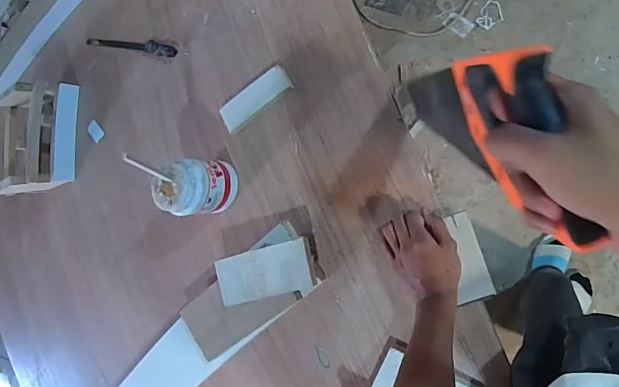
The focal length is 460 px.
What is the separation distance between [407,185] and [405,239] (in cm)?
9.3

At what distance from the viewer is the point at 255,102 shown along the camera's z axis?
0.703 meters

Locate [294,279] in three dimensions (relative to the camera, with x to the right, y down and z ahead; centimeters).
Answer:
(-2.2, 12.0, 65.1)

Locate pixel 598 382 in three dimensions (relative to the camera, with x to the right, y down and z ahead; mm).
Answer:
(302, 198, 388)

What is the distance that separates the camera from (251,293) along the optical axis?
669 millimetres

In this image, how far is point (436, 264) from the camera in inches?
21.75

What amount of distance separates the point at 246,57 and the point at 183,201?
26.1 centimetres

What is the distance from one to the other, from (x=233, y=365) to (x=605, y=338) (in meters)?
0.583

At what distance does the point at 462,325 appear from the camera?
23.49 inches

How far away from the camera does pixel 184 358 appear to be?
76.3 cm

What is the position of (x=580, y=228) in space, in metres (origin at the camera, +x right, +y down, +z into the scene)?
(0.142, 0.014, 0.213)

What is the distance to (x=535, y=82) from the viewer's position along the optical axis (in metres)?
0.223

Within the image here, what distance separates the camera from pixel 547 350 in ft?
1.500

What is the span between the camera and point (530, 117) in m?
0.227

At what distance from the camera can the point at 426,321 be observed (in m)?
0.504

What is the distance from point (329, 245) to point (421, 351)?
0.249 m
